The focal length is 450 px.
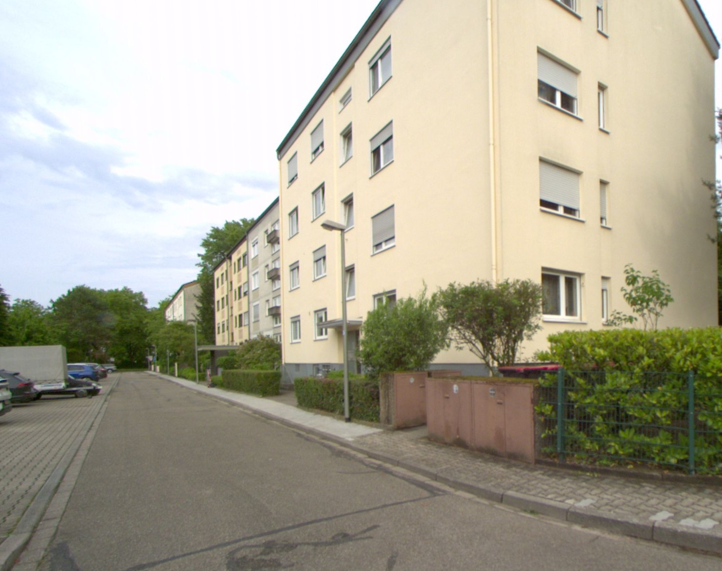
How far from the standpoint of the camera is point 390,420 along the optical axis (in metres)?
8.62

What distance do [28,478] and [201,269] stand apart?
64.1 meters

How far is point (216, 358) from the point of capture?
107 ft

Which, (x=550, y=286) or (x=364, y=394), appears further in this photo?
(x=550, y=286)

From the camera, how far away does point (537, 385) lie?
5.95 meters

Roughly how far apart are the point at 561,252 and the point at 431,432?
6.39 meters

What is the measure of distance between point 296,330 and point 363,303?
895cm

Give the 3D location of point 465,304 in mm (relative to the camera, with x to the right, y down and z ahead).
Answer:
(1642, 275, 6904)

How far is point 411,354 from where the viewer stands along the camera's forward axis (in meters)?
9.60

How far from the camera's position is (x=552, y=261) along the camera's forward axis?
10813 millimetres

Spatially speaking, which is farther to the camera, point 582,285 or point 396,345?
point 582,285

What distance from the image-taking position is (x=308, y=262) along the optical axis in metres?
23.0

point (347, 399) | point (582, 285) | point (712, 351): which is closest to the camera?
point (712, 351)

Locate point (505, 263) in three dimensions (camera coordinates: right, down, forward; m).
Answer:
(3.37, -0.55, 10.13)

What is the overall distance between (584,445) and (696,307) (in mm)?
12096

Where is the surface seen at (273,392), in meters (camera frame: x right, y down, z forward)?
(-3.26, 4.19, 18.37)

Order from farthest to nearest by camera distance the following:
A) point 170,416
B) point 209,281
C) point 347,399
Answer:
point 209,281
point 170,416
point 347,399

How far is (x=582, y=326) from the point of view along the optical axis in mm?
10969

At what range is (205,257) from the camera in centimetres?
6868

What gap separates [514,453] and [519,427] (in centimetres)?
38

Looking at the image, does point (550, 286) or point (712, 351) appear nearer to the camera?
point (712, 351)

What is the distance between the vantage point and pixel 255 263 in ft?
140

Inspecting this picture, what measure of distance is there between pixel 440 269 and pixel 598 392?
25.7ft
